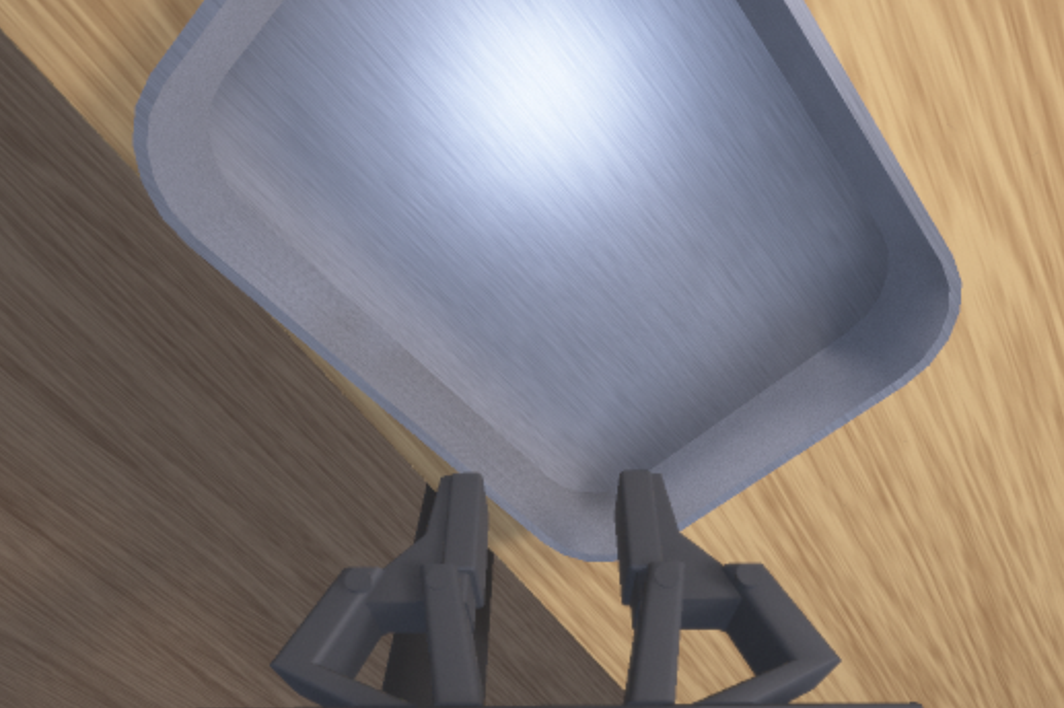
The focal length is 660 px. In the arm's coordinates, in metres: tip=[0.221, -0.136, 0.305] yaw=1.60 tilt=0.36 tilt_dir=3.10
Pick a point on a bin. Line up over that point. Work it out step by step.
Bin: pixel (552, 198)
Where the gripper would land: (536, 230)
Gap right in the picture: about 0.008 m
Gap up in the picture: about 0.015 m
Picture right, in the arm's axes = (cos(yaw), sin(yaw)) = (cos(1.60), sin(1.60)) = (-0.029, 1.000)
Picture up, in the arm's axes = (-sin(yaw), cos(yaw)) = (-1.000, -0.029)
Move = gap right * picture right + gap up * picture up = 0.008 * (-0.029, 1.000) + 0.015 * (-1.000, -0.029) = (-0.015, 0.008) m
Target = tip + move = (0.221, -0.136) + (-0.015, 0.008) = (0.206, -0.128) m
Length of the move = sqrt((-0.015)^2 + 0.008^2) = 0.017 m
Already lined up (within 0.02 m)? 0.017 < 0.02, so yes
